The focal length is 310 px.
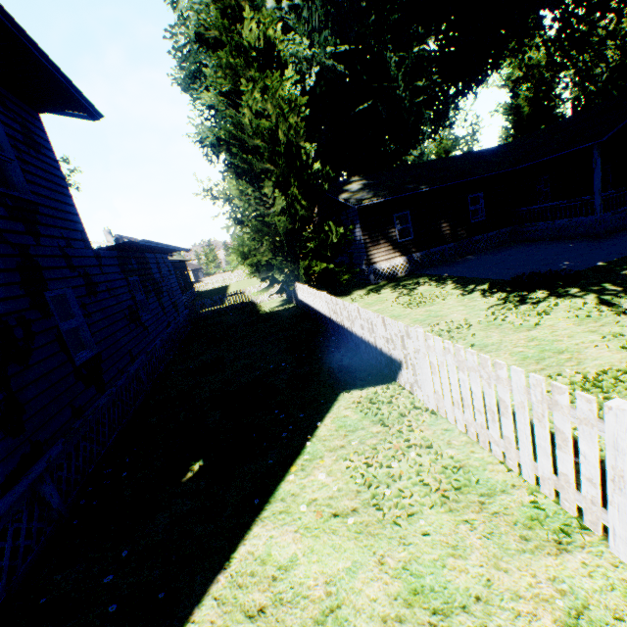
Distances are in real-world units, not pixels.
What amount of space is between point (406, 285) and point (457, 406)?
11.8 meters

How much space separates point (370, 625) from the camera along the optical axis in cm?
272

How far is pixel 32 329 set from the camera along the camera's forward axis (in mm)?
5508

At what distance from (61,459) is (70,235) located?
5.32 metres

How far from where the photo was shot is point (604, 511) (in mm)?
2816

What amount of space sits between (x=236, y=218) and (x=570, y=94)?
4383cm

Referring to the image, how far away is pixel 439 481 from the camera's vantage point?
3.92m

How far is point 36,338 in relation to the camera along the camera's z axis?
554 cm

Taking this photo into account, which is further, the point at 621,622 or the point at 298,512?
the point at 298,512

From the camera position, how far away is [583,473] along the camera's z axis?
285cm

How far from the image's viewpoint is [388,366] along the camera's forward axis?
6.73 metres

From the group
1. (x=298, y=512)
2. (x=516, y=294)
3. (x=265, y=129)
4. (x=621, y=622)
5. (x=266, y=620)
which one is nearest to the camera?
(x=621, y=622)

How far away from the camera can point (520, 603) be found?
261 centimetres

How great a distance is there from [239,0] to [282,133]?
5.55 m

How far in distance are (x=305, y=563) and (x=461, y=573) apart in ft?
5.14

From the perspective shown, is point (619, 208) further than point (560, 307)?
Yes

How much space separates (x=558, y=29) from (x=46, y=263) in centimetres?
1858

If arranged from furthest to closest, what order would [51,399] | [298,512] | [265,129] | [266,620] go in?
[265,129] > [51,399] > [298,512] > [266,620]

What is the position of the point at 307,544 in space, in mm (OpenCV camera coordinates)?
(-73, 2643, 3592)

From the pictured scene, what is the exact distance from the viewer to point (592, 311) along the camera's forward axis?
25.2 feet

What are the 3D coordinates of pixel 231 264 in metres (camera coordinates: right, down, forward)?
(-4.18, -2.53, 16.03)

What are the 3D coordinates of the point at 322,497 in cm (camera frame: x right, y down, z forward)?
(12, 245, 419)

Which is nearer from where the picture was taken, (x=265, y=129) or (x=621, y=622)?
(x=621, y=622)
